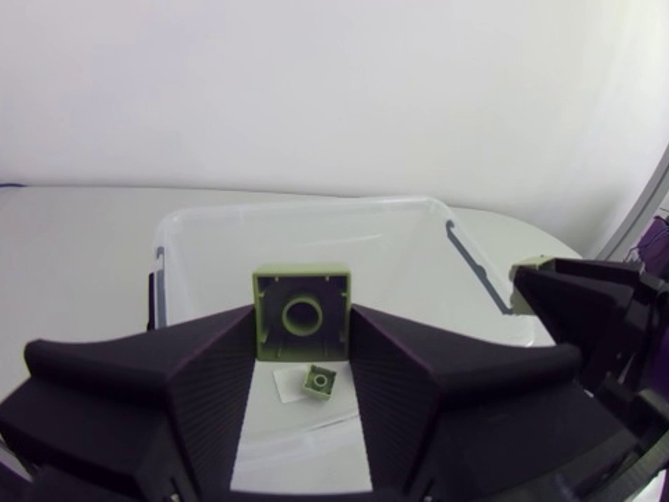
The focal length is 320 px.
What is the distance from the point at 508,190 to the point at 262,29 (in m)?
0.659

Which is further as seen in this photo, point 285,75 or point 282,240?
point 285,75

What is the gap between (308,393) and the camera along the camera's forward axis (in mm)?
321

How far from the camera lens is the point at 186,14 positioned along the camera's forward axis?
1.013 feet

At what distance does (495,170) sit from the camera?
64.5cm

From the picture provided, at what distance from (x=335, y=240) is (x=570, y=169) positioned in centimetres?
81.2

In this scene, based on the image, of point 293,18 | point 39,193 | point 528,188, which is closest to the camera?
point 293,18

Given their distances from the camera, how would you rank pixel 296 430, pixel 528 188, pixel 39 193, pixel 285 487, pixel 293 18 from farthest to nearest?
1. pixel 528 188
2. pixel 39 193
3. pixel 293 18
4. pixel 296 430
5. pixel 285 487

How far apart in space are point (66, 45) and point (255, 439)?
1.965 ft

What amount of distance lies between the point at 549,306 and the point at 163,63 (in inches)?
20.53

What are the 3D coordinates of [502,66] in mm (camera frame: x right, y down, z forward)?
(325, -332, 456)

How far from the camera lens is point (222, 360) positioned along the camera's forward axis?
0.066 metres

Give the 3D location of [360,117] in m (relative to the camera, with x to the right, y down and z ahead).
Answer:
(0.047, -0.221, 0.496)

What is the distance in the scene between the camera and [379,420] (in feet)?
0.229

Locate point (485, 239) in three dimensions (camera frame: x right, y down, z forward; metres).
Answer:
(0.326, -0.020, 0.625)

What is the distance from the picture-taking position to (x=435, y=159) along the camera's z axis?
1.943 ft

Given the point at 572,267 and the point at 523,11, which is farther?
the point at 523,11

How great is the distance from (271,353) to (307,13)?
1.453ft

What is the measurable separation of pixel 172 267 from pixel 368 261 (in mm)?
205

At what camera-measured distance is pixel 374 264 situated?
35.1 centimetres

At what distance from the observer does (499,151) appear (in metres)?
0.606

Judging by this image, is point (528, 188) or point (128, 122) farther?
point (528, 188)

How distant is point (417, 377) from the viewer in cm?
5.2
